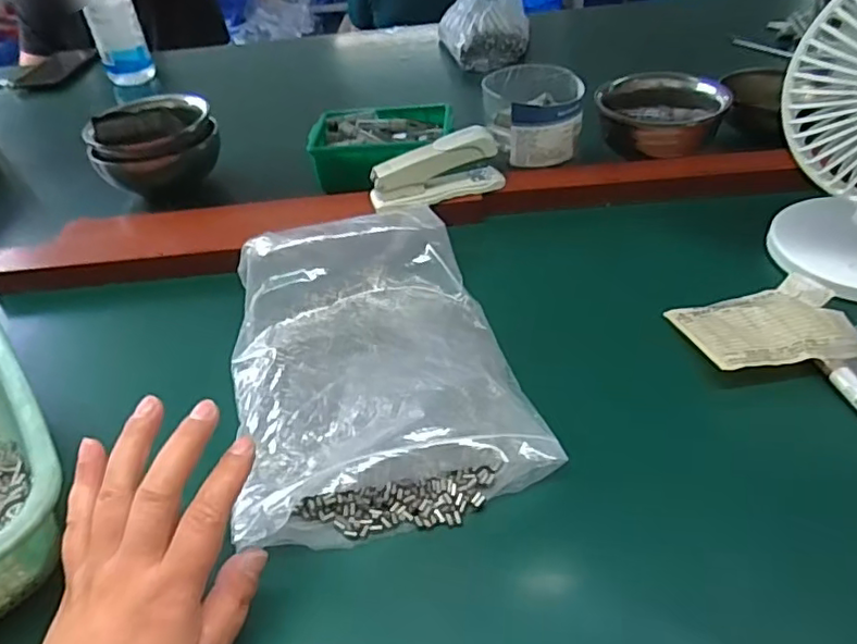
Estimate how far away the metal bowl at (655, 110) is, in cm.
66.4
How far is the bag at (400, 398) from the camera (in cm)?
44.1
